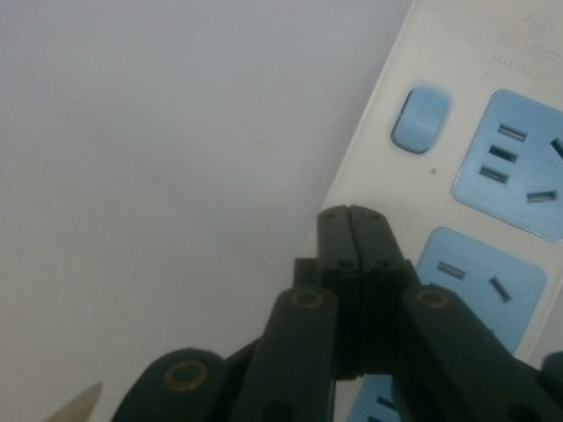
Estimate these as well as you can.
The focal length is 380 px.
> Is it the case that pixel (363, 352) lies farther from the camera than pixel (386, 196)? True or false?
false
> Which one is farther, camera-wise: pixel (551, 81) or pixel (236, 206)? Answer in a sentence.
Given pixel (551, 81) and pixel (236, 206), the farther one from the lens is pixel (236, 206).
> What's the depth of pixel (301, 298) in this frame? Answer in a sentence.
Pixel (301, 298) has a depth from the camera of 7.1 centimetres.
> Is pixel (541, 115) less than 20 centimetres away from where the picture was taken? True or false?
true
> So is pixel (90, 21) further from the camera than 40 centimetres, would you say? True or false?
false
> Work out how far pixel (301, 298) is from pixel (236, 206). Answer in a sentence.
Between pixel (301, 298) and pixel (236, 206), the distance is 8.0 centimetres.
